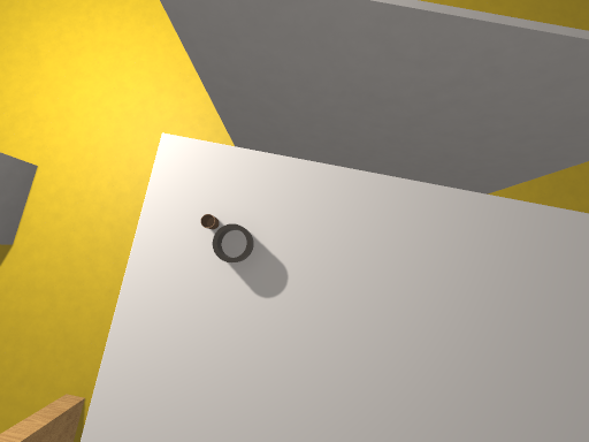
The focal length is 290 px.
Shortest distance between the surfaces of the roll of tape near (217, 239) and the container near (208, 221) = 0.016m
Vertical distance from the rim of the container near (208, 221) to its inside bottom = 0.049m
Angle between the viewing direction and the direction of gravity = 7 degrees
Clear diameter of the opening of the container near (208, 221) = 0.034m
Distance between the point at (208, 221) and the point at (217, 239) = 0.077m
